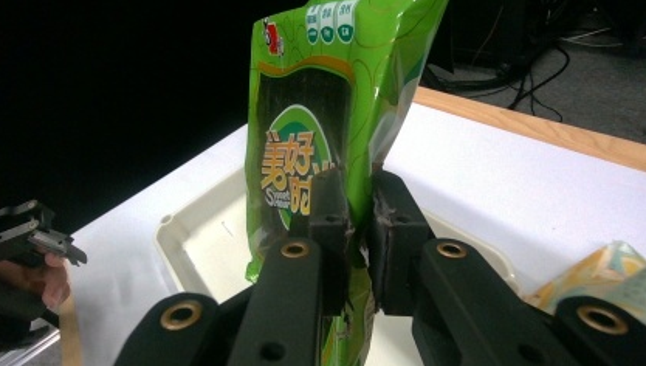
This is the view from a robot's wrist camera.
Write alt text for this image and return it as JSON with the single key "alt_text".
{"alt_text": "A black robotic gripper holding a green snack packet with Chinese lettering over an off-white tray on a white table."}

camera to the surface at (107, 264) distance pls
41.8 centimetres

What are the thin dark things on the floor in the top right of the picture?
Black cables

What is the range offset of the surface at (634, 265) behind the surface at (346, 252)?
16.7 centimetres

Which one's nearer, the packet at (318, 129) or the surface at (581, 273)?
The packet at (318, 129)

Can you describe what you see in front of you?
My black gripper is holding a green snack packet with Chinese writing on it, above an off-white tray on a white table with a wooden edge. Another patterned item lies on the right, and part of a hand with a dark mechanical device shows on the left. Behind the table are a dark area and a grey floor with black cables.

